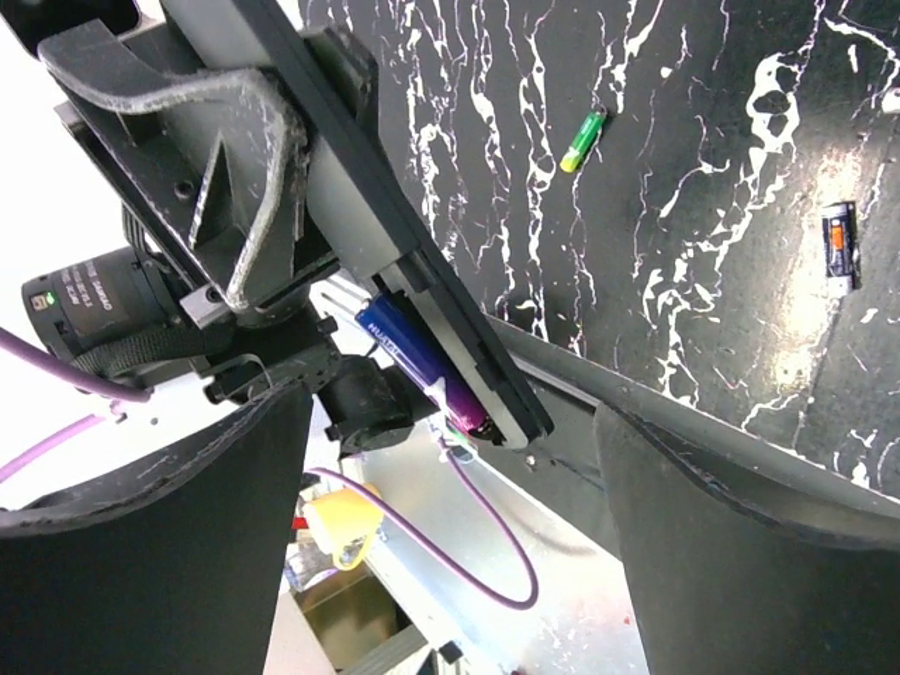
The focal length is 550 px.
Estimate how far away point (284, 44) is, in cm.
11.1
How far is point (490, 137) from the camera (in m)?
0.427
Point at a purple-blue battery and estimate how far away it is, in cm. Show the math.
Position in the image: (414, 350)
Endpoints: (370, 304), (483, 423)
Apparent size = √((483 - 370)² + (423 - 304)²) = 164 px
Actual size ≈ 4.3 cm
Distance = focal length · actual size / apparent size = 550 · 4.3 / 164 = 14.4 cm
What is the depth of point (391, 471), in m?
0.794
